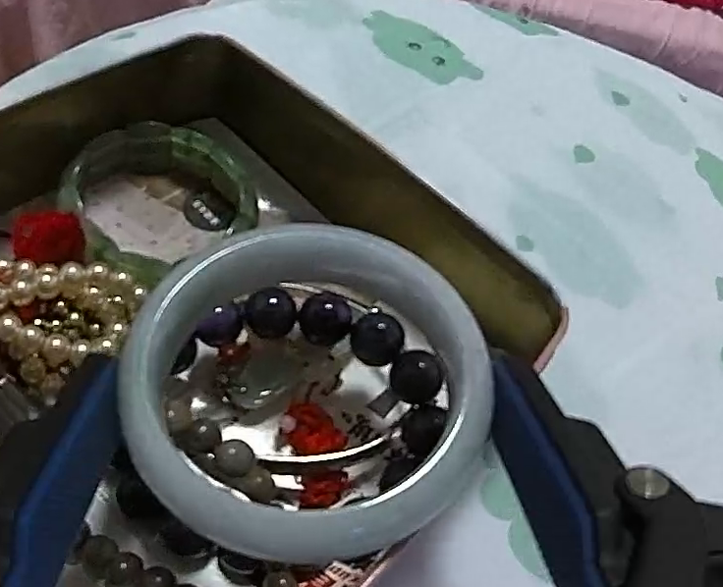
Tell me the distance from the camera to point (137, 360). I need it in centimetres. Round it. -> approx. 11 centimetres
Does point (178, 24) lie farther from the camera than point (250, 163)? True or false? -> true
Depth comparison between point (629, 130) and point (615, 277): which is farther? -> point (629, 130)
What's the distance to point (53, 109) from the camera position, in centimetres? Round it. -> approx. 15 centimetres
Not the pixel distance, the real one: how far is point (53, 109) from point (629, 130), in centimetres? Round it. -> approx. 26 centimetres
Depth of point (622, 487) from the viewer, in centimetres? Round it. -> approx. 8 centimetres
